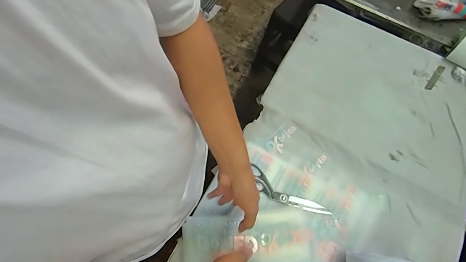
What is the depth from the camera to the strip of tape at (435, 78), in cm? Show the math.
Opposite edges: (442, 65), (426, 89)
Real span across the view ≈ 8.0 cm
Span in the image = √((442 − 426)² + (89 − 65)²) = 29 px
Focal length ≈ 250 px
Depth = focal length × real span / span in the image = 250 × 8.0 / 29 = 69.0 cm
